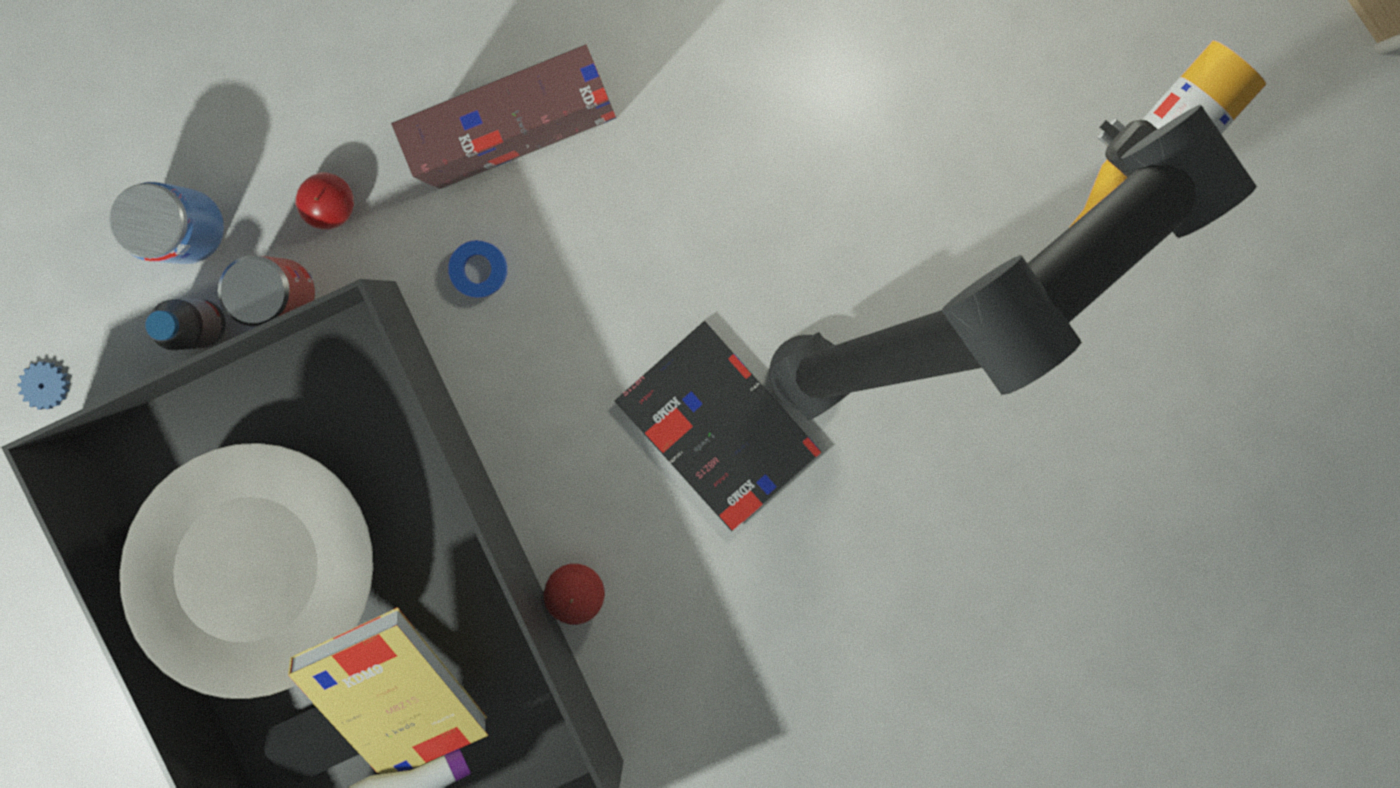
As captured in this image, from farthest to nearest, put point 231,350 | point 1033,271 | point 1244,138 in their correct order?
1. point 1244,138
2. point 231,350
3. point 1033,271

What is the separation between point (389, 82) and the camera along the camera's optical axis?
1.58 meters

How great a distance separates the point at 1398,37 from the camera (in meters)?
1.53

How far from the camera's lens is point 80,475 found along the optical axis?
1.56 metres

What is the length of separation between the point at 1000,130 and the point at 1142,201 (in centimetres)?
63.9

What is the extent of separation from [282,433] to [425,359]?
0.630 feet

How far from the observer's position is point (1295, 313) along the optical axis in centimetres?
160.3

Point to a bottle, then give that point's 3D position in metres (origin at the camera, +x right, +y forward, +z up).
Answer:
(186,324), at (-0.537, 1.501, 0.073)

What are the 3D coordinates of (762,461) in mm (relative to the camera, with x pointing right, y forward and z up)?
(70, 1598, -75)

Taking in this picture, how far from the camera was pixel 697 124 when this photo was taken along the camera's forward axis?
5.213ft

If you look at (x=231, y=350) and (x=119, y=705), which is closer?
(x=231, y=350)

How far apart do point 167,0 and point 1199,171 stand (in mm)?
1138

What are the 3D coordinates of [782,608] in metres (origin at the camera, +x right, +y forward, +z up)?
(0.093, 1.624, -0.243)

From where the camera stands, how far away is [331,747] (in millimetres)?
1583

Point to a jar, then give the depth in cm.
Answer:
(166,223), 147.2 cm

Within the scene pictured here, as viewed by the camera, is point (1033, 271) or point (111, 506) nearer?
point (1033, 271)

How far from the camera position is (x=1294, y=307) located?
5.259 feet

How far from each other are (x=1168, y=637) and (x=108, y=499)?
1.20 metres

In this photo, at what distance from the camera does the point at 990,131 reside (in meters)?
1.59
